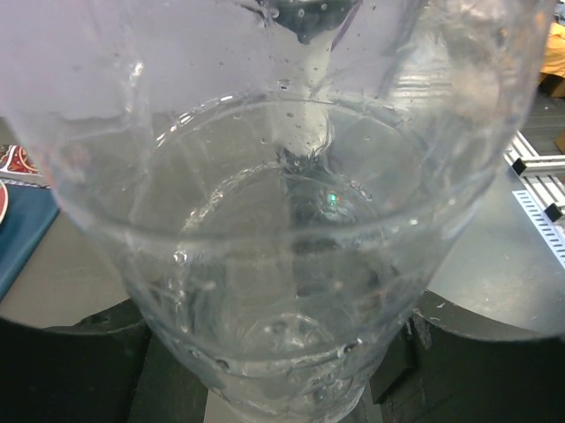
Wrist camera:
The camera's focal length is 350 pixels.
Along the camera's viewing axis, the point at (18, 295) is 49 cm out.
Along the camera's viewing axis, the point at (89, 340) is 5 cm out.
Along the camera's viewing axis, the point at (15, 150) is 66 cm out.
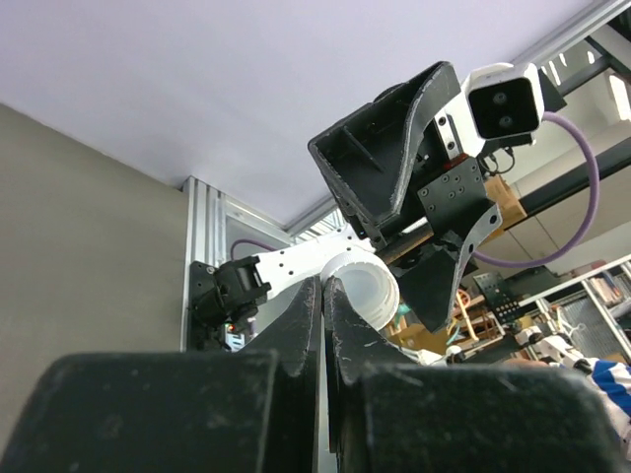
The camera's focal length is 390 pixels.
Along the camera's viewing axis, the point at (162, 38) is 58 cm out.
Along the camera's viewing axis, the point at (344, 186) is 20 cm out.
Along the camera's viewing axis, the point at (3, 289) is 46 cm out.
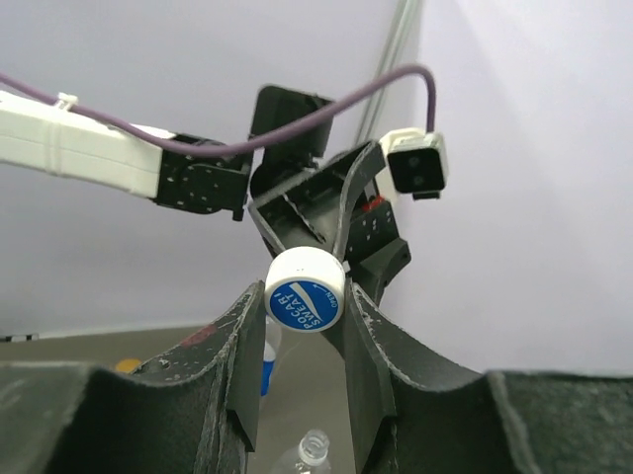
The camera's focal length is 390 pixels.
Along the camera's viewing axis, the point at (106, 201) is 73 cm out.
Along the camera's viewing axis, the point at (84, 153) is 30 cm out.
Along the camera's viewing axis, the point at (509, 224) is 67 cm out.
